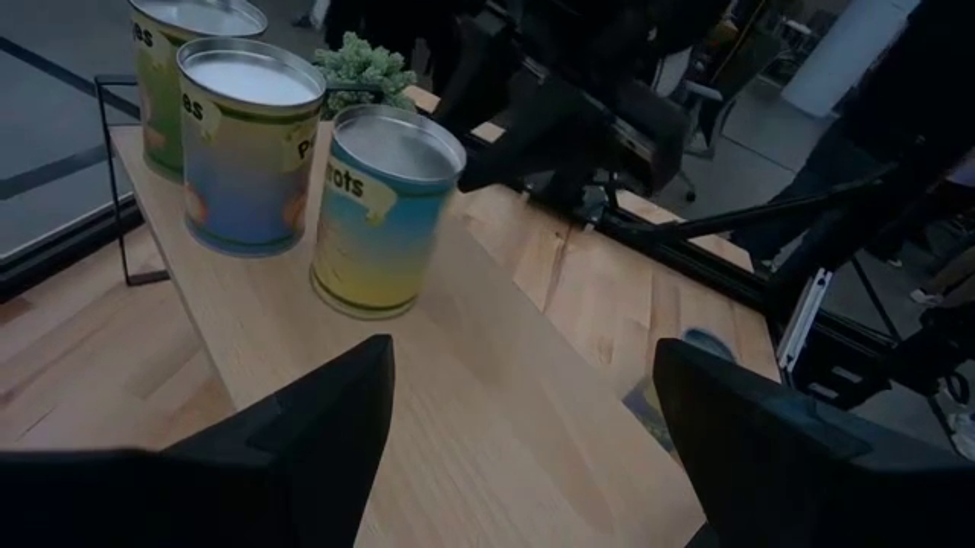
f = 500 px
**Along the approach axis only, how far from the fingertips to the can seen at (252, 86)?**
6.5 inches.

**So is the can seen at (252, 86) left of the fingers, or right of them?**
Left.

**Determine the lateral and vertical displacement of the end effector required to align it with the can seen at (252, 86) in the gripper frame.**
Left 5.1 inches, up 2.5 inches.

